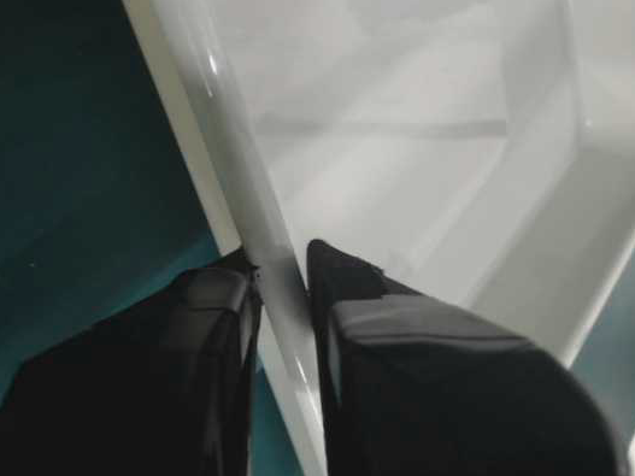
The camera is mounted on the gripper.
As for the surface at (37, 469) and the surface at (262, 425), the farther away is the surface at (262, 425).
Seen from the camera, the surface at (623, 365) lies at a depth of 19 inches.
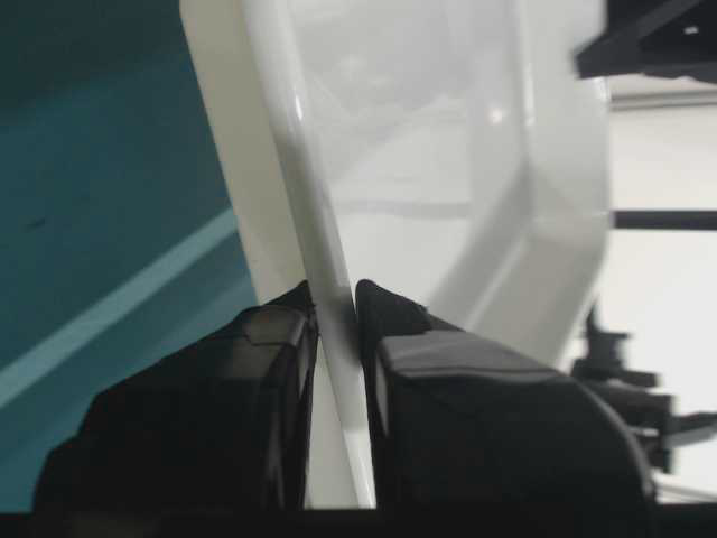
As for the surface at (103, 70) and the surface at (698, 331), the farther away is the surface at (698, 331).
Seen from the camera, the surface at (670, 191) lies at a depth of 52 inches.
